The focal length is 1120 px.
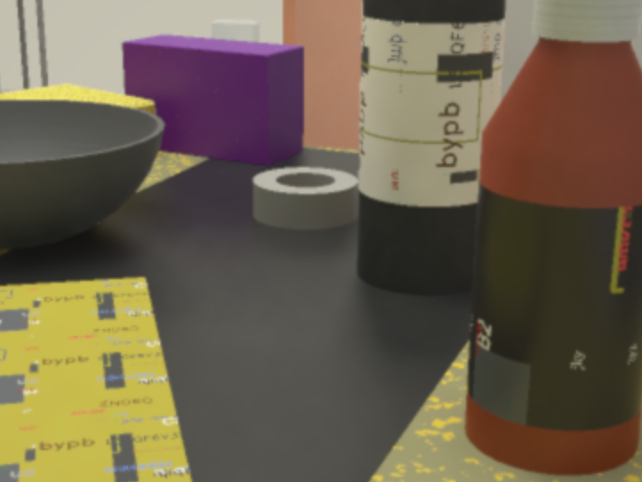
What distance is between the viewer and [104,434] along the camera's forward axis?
1.086 feet

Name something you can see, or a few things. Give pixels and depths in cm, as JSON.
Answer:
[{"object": "bowl", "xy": [4, 189], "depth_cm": 49.1}, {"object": "bottle", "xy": [568, 242], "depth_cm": 31.4}, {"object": "block", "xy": [221, 95], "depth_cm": 70.6}]

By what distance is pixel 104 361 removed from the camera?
1.253 feet

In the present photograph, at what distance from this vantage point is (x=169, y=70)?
71.9 cm

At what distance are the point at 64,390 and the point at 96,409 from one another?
19 mm

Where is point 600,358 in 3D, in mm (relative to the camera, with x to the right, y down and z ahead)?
(81, 34, 324)

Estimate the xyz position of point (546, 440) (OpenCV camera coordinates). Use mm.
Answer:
(67, 59, 333)

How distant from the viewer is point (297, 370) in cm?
40.7

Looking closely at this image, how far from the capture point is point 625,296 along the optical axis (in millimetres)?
321

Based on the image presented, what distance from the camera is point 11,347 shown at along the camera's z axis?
393mm

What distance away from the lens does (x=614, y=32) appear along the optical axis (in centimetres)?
30.9

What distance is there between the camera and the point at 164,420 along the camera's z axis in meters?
0.340
